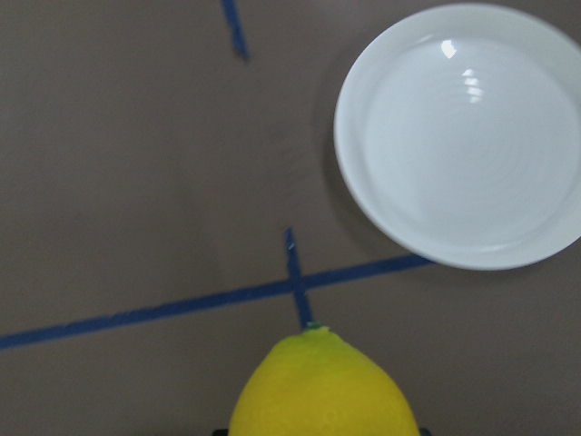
the spot at pixel 119,100 distance to camera ... 31 centimeters
distance from camera to the spot at pixel 25,378 ... 30 centimeters
viewer distance to the spot at pixel 198,54 ... 31 centimeters
Euclidean the spot at pixel 25,378–the spot at pixel 198,54 ... 26 centimeters
camera depth of the spot at pixel 153,197 ... 30 centimeters
viewer distance to the spot at pixel 165,390 ... 29 centimeters
